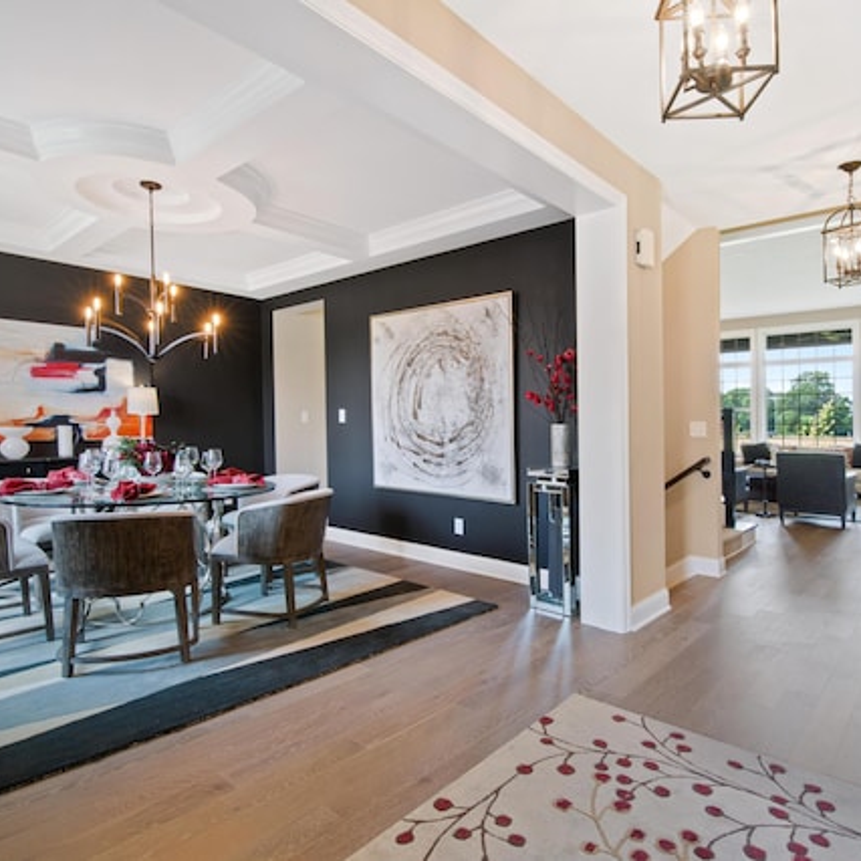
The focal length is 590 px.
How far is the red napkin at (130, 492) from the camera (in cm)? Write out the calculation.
Endpoints: (110, 491), (156, 489)
Physical size ≈ 24.9 cm
Apparent size = √((156 − 110)² + (491 − 489)²) = 46 px
Distance from the camera = focal length × physical size / apparent size = 590 × 24.9 / 46 = 319.4 cm
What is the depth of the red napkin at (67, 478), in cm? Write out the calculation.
Endpoints: (43, 482), (85, 473)
Physical size ≈ 25.3 cm
Apparent size = √((85 − 43)² + (482 − 473)²) = 43 px
Distance from the camera = focal length × physical size / apparent size = 590 × 25.3 / 43 = 347.1 cm
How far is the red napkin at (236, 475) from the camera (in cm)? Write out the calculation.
Endpoints: (208, 476), (263, 476)
Physical size ≈ 35.5 cm
Apparent size = 263 − 208 = 55 px
Distance from the camera = focal length × physical size / apparent size = 590 × 35.5 / 55 = 380.8 cm
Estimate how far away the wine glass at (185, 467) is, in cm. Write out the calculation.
Endpoints: (187, 446), (182, 489)
Physical size ≈ 27.8 cm
Apparent size = √((187 − 182)² + (489 − 446)²) = 43 px
Distance from the camera = focal length × physical size / apparent size = 590 × 27.8 / 43 = 381.4 cm
